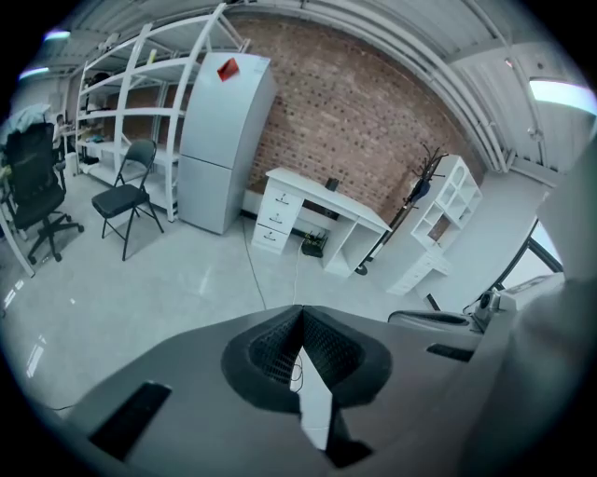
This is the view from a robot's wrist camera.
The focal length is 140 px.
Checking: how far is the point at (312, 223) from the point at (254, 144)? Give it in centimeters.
107.5 centimeters
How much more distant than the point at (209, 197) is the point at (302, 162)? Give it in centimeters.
38.7 centimeters
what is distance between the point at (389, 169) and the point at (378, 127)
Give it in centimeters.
50.6 centimeters
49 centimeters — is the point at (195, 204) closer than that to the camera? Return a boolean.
false
